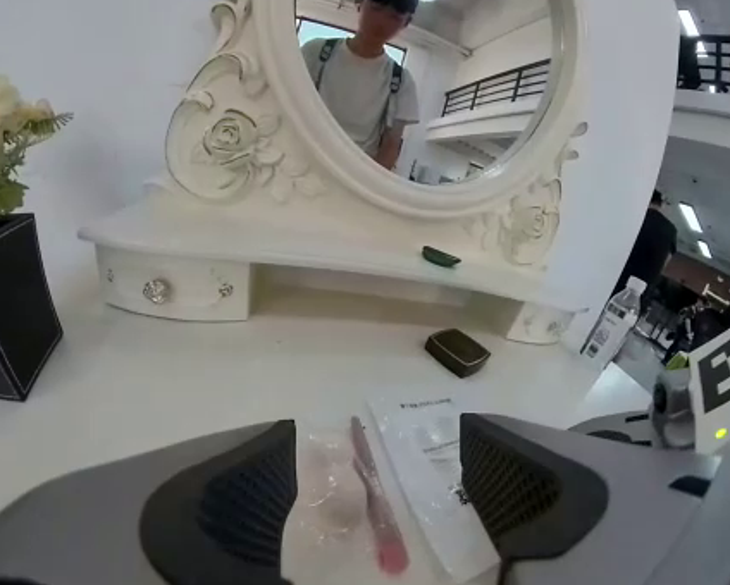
<question>Between the pink stick at (374, 515) and the spot at (348, 451), what's the distance, in centimeters?</question>
<answer>5 centimetres</answer>
<question>Between the spot at (393, 372) and the flat white sachet at (426, 455), what's the distance, in centimeters?</question>
<answer>10 centimetres</answer>
<question>Between the spot at (312, 147) and the spot at (402, 491), what's the distance, in centimeters?</question>
<answer>36 centimetres</answer>
<question>Between the spot at (176, 291) and the spot at (214, 107), what's the distance, in centimeters?</question>
<answer>22 centimetres</answer>
<question>Along the optical axis, what's the offset from the pink stick at (374, 515) to the flat white sachet at (426, 455), in centimeters?</question>
<answer>5 centimetres</answer>
